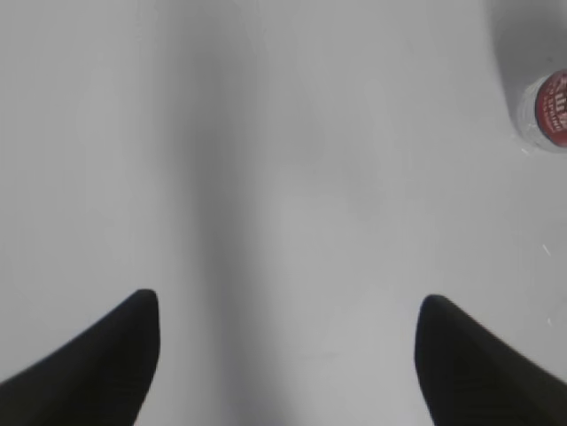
Depth of the spot at (x=90, y=105) from the viewer?
39.1 cm

What depth does the camera see the spot at (x=400, y=103) at?
37.1 cm

What is the distance between the camera and the spot at (x=306, y=245)?
37.2 cm

The spot at (x=69, y=226): less than 20 cm from camera? Write 1 for yes and 0 for no.
0

Depth to the spot at (x=38, y=212), please.
39.1 cm

distance camera the spot at (x=435, y=317)
10.6 cm

Give the depth of the spot at (x=289, y=299) relative to the camera.
37.1 cm

